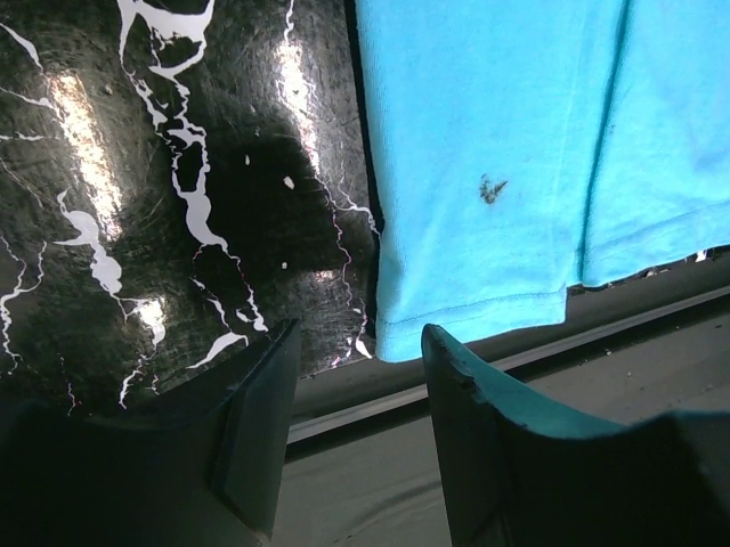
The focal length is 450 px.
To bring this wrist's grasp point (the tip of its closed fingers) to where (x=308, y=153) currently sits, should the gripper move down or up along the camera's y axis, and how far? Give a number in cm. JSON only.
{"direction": "up", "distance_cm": 6.0}

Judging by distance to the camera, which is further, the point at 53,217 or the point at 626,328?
the point at 626,328

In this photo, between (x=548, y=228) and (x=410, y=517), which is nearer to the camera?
(x=548, y=228)

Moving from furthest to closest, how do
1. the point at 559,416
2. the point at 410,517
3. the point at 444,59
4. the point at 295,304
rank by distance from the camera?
the point at 410,517 > the point at 295,304 > the point at 444,59 > the point at 559,416

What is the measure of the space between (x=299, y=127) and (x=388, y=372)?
11.6 cm

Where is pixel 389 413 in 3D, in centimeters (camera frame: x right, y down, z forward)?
(1.1, 6.5, 21.3)

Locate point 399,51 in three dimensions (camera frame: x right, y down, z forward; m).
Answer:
(0.010, -0.070, 0.136)

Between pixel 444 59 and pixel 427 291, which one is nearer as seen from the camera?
pixel 444 59

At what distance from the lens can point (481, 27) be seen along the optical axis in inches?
5.62

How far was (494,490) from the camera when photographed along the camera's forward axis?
0.072m

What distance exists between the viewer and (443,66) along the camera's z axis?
144 mm

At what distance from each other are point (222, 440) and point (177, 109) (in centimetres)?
9.9

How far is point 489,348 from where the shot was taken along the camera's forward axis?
0.730ft

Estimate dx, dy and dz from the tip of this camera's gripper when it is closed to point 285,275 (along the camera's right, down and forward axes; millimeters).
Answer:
(-27, -20, 12)

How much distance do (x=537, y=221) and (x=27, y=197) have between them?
0.176 m

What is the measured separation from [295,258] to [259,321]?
0.093ft

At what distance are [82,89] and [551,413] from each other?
0.138 m

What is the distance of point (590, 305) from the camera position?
0.763 ft

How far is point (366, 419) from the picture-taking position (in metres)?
0.210

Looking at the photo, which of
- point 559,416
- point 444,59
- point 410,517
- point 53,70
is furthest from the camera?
point 410,517

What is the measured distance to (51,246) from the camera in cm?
13.2

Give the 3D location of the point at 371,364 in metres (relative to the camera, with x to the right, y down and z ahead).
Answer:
(0.002, 0.038, 0.198)

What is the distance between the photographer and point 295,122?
0.141 m

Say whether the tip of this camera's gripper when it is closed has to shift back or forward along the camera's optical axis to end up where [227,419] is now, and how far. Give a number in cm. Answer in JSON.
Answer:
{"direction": "back", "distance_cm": 7.4}

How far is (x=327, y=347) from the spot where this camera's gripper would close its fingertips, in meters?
0.036

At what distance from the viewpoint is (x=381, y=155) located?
5.77 inches

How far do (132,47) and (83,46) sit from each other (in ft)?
0.038
